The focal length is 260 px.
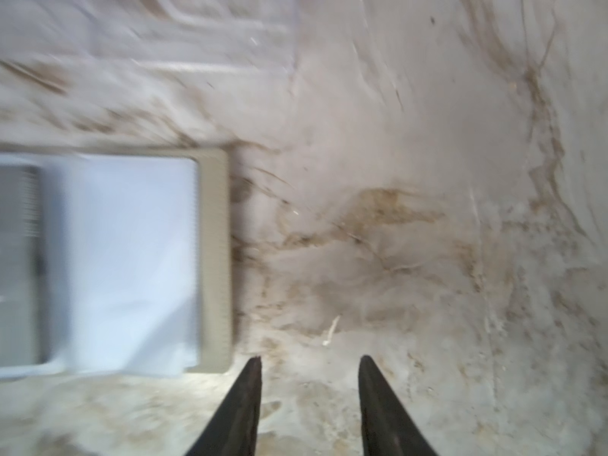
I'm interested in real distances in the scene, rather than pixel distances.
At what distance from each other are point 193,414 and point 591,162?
288mm

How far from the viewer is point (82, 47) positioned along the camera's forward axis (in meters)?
0.13

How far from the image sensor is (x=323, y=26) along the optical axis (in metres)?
0.14

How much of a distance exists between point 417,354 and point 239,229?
0.13 meters

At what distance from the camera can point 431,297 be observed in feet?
0.51

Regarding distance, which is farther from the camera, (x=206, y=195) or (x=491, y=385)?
(x=491, y=385)

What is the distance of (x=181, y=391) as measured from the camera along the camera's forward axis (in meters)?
0.14

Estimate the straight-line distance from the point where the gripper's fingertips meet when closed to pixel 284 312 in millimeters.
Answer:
52

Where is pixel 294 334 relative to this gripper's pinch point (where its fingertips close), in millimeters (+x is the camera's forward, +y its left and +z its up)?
(51, 8, -7)

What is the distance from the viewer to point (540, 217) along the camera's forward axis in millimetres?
163

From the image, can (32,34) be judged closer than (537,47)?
Yes

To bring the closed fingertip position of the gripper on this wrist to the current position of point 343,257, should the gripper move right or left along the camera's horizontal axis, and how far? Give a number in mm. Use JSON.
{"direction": "right", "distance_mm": 20}

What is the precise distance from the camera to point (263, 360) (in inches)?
5.71

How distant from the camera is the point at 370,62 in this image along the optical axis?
0.15m

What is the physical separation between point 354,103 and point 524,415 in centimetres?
21.8

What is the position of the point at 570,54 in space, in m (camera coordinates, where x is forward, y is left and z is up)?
(0.162, -0.174, 0.106)

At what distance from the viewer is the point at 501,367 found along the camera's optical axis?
16.3cm

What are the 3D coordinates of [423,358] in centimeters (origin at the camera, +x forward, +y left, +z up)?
(15.6, -7.4, -7.5)

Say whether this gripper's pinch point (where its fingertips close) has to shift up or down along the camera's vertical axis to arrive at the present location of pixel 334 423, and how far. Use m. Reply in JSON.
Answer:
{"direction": "down", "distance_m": 0.057}

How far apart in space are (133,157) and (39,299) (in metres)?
0.08

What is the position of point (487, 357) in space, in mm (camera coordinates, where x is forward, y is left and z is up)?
(161, -118, -78)

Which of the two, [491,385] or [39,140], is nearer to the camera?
[39,140]

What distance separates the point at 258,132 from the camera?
0.14 meters

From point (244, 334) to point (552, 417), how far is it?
212 mm

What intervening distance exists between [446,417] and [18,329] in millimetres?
238
